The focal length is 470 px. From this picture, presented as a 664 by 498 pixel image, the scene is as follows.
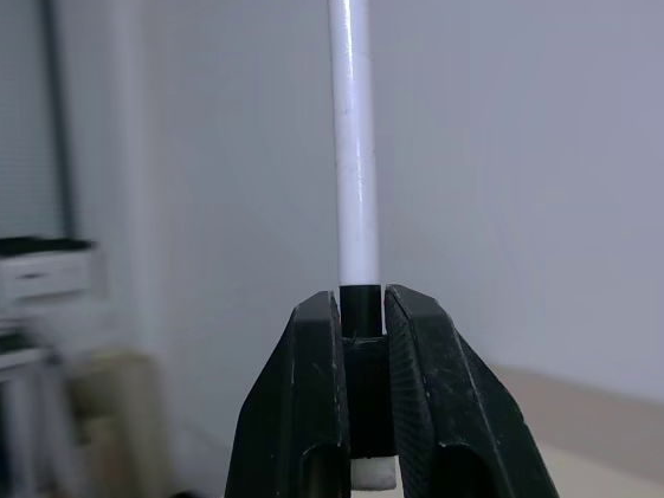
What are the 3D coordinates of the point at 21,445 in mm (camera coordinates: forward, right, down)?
(890, -617, 391)

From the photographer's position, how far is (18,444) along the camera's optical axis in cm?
88.7

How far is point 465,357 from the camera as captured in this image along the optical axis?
0.071 metres

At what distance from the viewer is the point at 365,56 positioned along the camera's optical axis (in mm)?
105

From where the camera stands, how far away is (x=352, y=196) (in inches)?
3.99

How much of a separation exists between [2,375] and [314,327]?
3.336ft

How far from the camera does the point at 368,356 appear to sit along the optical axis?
0.086m

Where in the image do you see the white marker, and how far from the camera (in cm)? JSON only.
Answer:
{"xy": [356, 154], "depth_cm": 10.2}

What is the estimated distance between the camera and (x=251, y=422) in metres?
0.063

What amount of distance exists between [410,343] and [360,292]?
0.076 ft

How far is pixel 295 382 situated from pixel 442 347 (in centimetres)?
2.3

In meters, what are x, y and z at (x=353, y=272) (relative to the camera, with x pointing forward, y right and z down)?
(0.097, 0.004, 0.005)

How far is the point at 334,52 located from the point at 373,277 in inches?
2.02

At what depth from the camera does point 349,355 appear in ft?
0.282

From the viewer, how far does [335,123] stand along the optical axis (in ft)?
0.346
